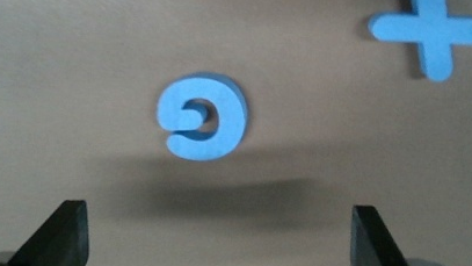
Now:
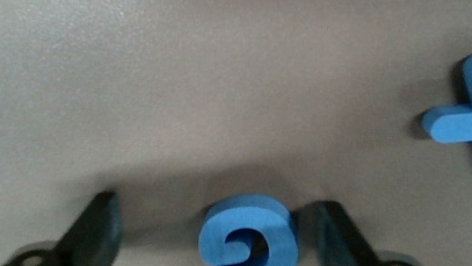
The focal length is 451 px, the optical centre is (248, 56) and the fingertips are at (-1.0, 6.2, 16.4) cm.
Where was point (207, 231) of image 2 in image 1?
[166, 96]
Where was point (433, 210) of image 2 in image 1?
[367, 106]
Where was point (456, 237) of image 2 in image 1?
[385, 133]
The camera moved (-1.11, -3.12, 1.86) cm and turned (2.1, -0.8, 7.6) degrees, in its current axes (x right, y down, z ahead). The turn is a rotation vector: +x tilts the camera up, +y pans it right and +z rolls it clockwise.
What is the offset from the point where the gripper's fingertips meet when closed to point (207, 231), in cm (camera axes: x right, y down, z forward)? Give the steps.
Same point in image 1: (166, 96)
Lens distortion: small
Corrected for the turn = (166, 96) rotated by (-2.1, 0.8, -7.6) degrees = (179, 123)
Parallax in y = 123 - 231 = -108 px
Pixels from centre = 123 - 56 = 67 px
Depth = (focal length · move down - pixels from centre · move ahead) / parallax = (451 · (-3.12) - 67 · 1.86) / (-108) = (-1407.12 - 124.62) / (-108) = -1531.74 / (-108) = 14.2 cm
Right of the camera = (x - centre x) · depth / focal length = (207 - 248) · 14.2 / 451 = -1.3 cm
Down from the camera = (y - centre y) · depth / focal length = (231 - 56) · 14.2 / 451 = 5.5 cm
From the fingertips = (right, down, depth) - fingertips = (-1.3, 5.5, 14.2) - (-1.0, 6.2, 16.4) = (-0.3, -0.7, -2.2) cm
If I closed now, would that point be between the fingertips? yes
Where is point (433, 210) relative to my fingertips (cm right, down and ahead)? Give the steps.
Same point in image 1: (367, 106)
Lens distortion: small
Corrected for the turn = (367, 106) rotated by (-2.1, 0.8, -7.6) degrees = (381, 106)
Parallax in y = 106 - 210 = -104 px
Pixels from centre = 106 - 56 = 50 px
Depth = (focal length · move down - pixels from centre · move ahead) / parallax = (451 · (-3.12) - 50 · 1.86) / (-104) = (-1407.12 - 93) / (-104) = -1500.12 / (-104) = 14.4 cm
Right of the camera = (x - centre x) · depth / focal length = (433 - 248) · 14.4 / 451 = 5.9 cm
Down from the camera = (y - centre y) · depth / focal length = (210 - 56) · 14.4 / 451 = 4.9 cm
From the fingertips = (right, down, depth) - fingertips = (5.9, 4.9, 14.4) - (-1.0, 6.2, 16.4) = (6.9, -1.3, -2.0) cm
If I closed now, would that point be between the fingertips? no
